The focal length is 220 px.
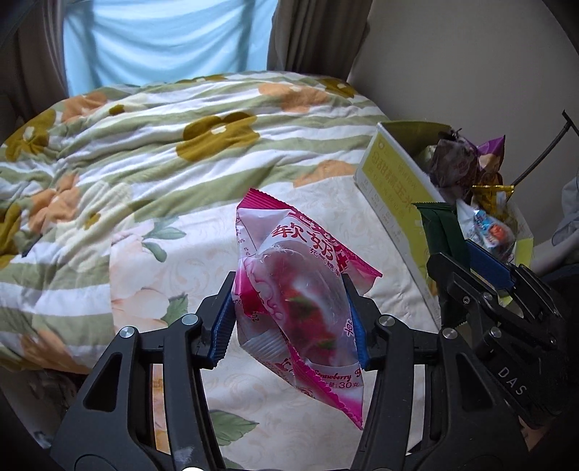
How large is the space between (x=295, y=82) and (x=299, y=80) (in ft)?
0.14

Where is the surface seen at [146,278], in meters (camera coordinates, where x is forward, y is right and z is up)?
(0.225, -0.174, -0.068)

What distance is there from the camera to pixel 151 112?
632 millimetres

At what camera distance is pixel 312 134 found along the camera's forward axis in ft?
2.49

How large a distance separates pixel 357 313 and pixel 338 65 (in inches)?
61.56

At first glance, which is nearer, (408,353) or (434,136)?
(408,353)

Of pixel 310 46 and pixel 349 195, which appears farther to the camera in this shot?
pixel 310 46

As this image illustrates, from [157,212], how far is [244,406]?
462 millimetres

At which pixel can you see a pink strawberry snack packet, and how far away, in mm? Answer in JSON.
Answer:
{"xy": [296, 290], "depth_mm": 90}

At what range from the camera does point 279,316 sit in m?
0.09

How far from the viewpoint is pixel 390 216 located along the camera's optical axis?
1.042ft

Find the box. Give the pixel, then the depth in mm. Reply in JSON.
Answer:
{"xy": [394, 192], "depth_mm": 294}

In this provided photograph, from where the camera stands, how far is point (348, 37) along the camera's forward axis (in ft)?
3.32

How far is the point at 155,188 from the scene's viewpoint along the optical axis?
505 mm

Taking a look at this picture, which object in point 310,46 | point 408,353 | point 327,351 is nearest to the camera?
point 408,353

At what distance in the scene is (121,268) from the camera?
0.725 feet

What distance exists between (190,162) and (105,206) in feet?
0.92

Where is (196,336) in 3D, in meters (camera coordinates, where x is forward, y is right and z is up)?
(0.070, -0.035, -0.042)

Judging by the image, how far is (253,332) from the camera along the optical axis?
0.09 m

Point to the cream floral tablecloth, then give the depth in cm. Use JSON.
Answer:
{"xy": [203, 253], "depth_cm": 26.0}
